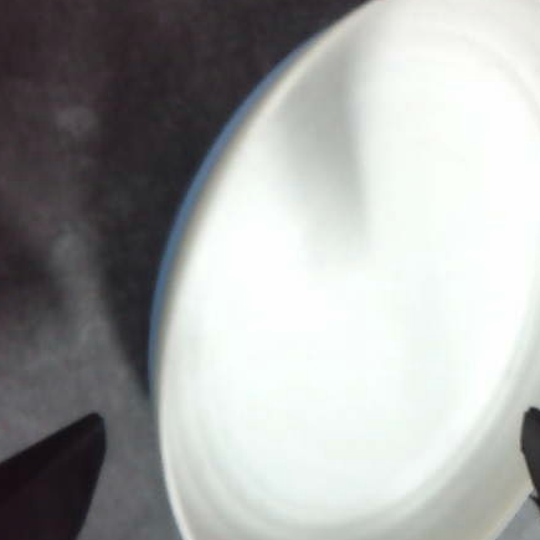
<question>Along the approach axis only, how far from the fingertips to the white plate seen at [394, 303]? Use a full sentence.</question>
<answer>Projected onto the approach axis, the distance from the fingertips to the white plate seen at [394, 303] comes to 7.7 cm.</answer>
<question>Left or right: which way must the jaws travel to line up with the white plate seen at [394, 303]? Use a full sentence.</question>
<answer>With the gripper as reference, the white plate seen at [394, 303] sits to the right.</answer>
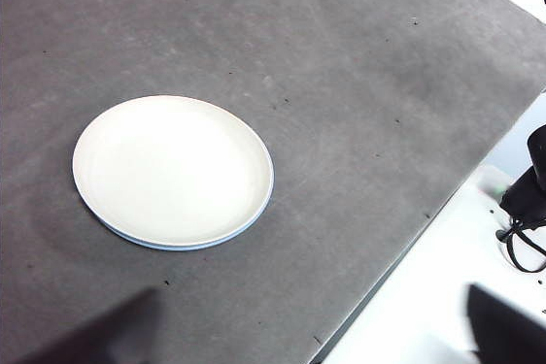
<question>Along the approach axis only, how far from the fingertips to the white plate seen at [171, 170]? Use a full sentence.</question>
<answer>Projected onto the approach axis, the distance from the fingertips to the white plate seen at [171, 170] comes to 37.2 cm.</answer>
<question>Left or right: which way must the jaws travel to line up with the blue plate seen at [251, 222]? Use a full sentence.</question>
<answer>With the gripper as reference, the blue plate seen at [251, 222] sits to the left.</answer>
